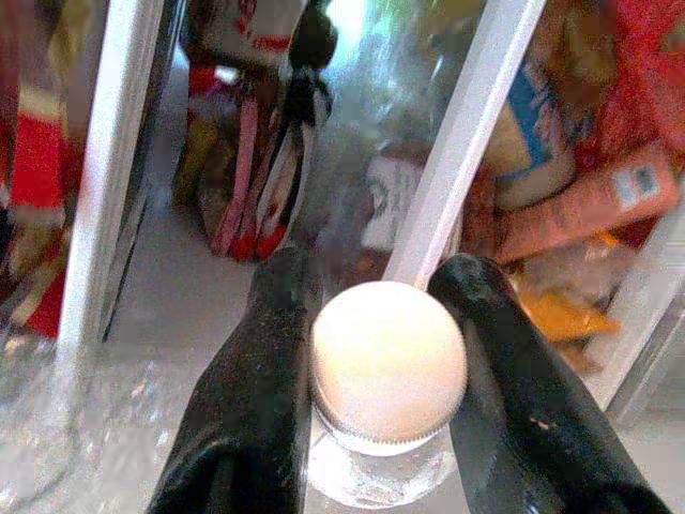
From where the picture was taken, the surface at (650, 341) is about 32 centimeters away.
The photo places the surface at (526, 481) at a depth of 6 centimeters.
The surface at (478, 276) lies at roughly 8 centimeters from the camera.
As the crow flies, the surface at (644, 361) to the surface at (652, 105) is 18 centimeters.
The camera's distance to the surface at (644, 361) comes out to 33 centimeters.
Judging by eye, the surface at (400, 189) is 33 centimeters from the camera.
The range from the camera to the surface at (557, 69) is 31 centimeters.
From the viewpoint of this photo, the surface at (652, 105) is 29 centimeters away.
